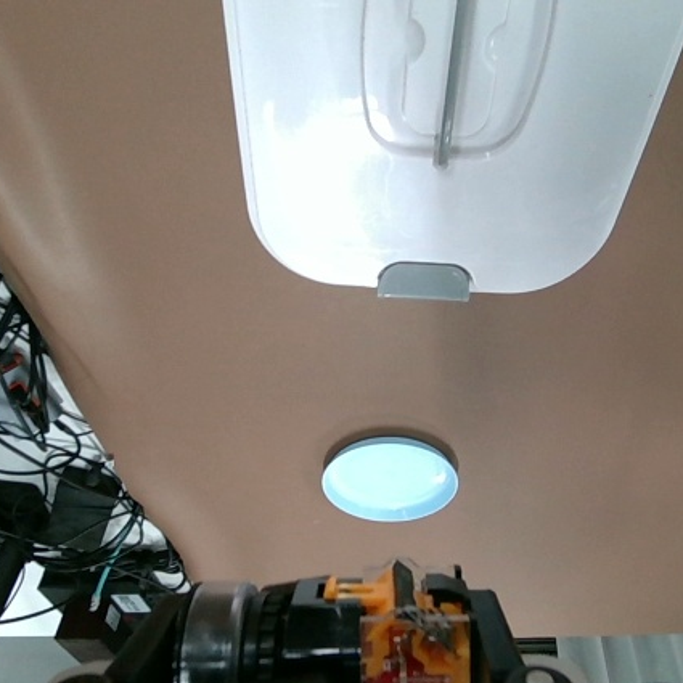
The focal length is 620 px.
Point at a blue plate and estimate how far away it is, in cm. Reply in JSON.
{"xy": [391, 478], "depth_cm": 85.7}
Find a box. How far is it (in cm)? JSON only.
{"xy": [333, 193], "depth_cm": 38.7}
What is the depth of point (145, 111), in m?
0.50
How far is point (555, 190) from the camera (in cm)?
37.9
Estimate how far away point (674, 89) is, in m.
0.48
